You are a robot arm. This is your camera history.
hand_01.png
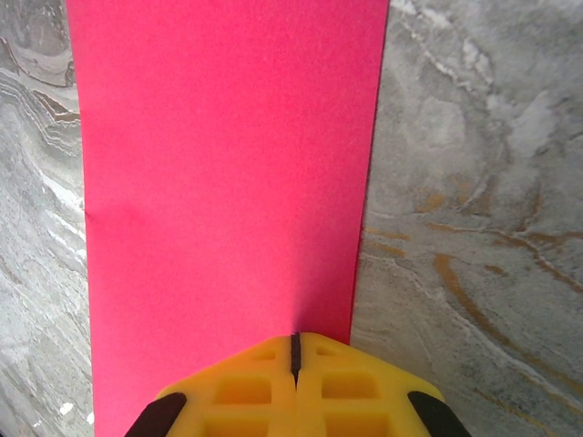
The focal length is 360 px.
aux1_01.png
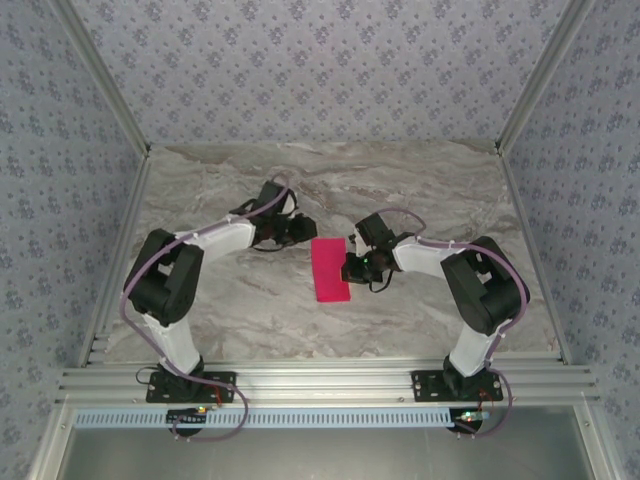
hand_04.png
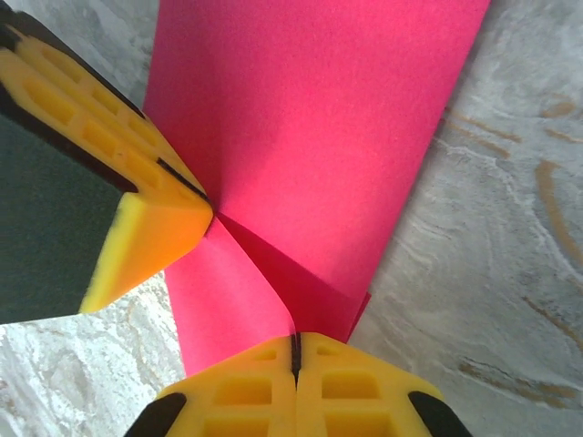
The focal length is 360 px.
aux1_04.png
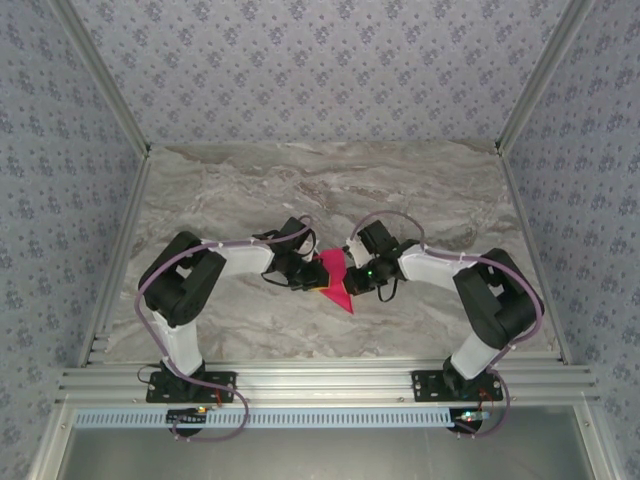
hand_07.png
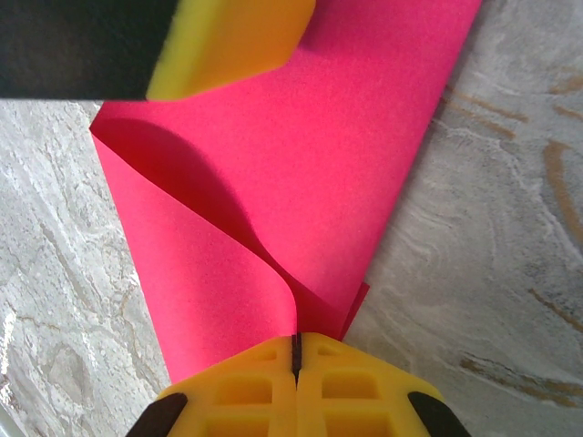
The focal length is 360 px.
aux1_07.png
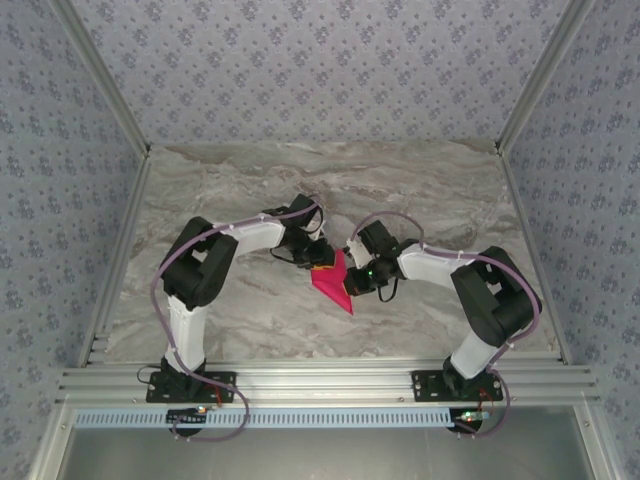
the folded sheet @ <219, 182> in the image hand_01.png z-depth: 9cm
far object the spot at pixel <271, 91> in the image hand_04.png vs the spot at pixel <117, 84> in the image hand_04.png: the spot at pixel <117, 84> in the image hand_04.png
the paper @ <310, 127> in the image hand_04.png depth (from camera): 9cm
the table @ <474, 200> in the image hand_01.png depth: 6cm
